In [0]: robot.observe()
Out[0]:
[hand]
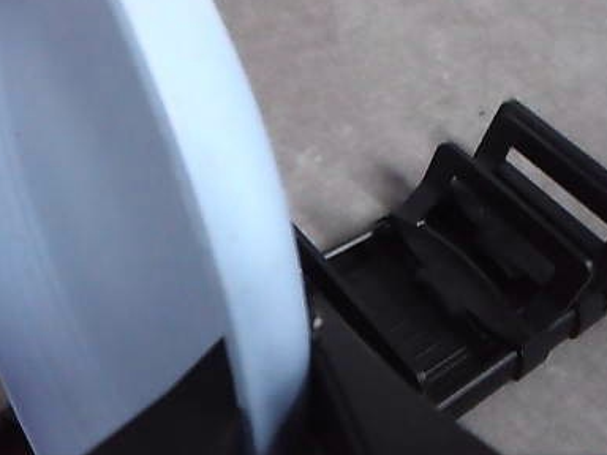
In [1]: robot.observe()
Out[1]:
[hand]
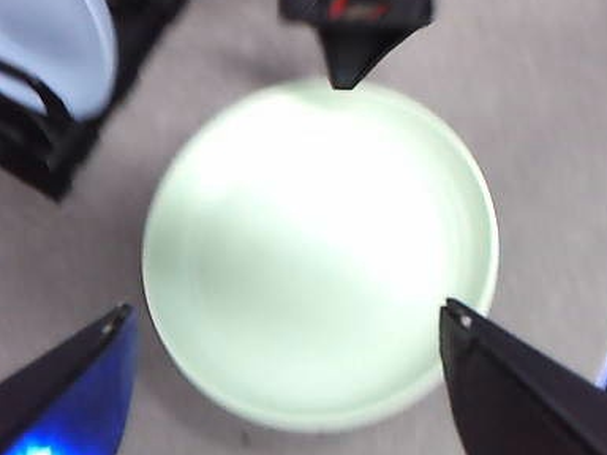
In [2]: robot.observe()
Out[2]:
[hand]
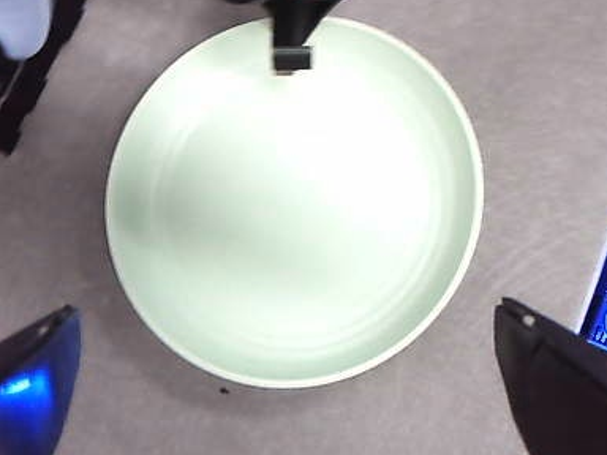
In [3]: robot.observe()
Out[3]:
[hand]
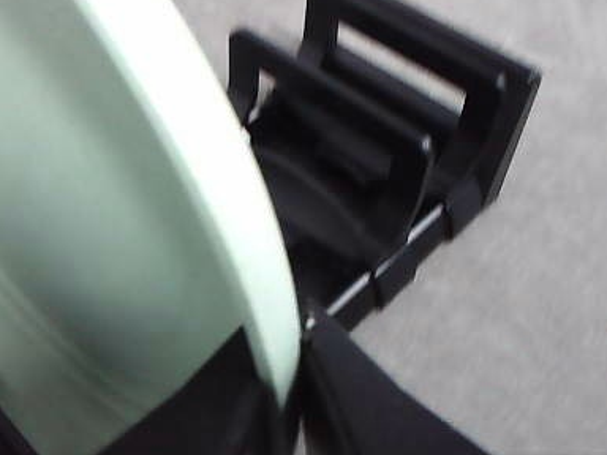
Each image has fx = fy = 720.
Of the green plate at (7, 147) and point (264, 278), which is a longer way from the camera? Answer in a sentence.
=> Of the green plate at (7, 147) and point (264, 278), the one sitting further away is the green plate at (7, 147).
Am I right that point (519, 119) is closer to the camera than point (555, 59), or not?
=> Yes.
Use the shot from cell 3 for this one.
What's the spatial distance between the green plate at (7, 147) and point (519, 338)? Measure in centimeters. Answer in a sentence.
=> Point (519, 338) lies at a distance from the green plate at (7, 147) of about 22.0 cm.
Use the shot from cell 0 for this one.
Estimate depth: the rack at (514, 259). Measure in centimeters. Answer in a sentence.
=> The estimated depth of the rack at (514, 259) from the camera is 41.7 cm.
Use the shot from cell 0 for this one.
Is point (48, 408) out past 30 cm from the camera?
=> No.
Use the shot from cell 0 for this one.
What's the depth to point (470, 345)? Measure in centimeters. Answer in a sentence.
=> From the look of it, point (470, 345) is 39.4 cm from the camera.
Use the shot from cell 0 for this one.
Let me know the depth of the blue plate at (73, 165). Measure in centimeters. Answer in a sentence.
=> The blue plate at (73, 165) appears at a camera distance of 18.3 cm.
